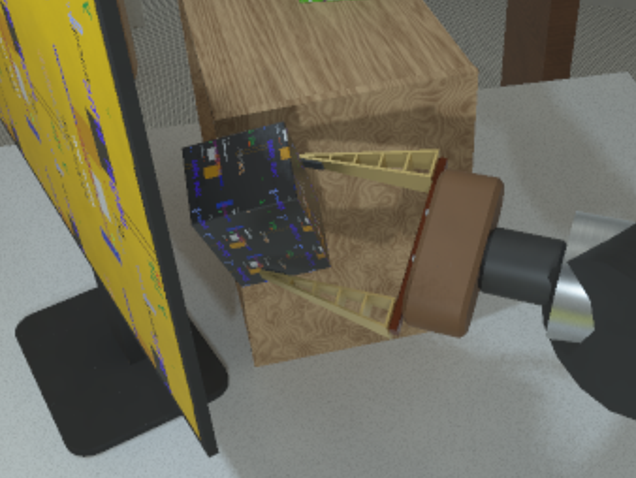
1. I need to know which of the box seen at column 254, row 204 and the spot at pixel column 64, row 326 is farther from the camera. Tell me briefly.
The spot at pixel column 64, row 326 is further away.
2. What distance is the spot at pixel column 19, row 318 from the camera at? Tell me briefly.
That's 0.953m.
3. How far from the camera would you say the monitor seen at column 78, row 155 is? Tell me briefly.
0.608m from the camera.
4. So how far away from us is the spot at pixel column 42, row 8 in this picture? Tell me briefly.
It's 0.521m away.
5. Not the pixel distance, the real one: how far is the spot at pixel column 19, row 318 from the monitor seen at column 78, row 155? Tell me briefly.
Just about 0.409m.
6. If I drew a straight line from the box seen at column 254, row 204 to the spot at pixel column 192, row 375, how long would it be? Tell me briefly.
Best guess: 0.118m.
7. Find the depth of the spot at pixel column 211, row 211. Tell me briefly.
The camera is 0.580m from the spot at pixel column 211, row 211.
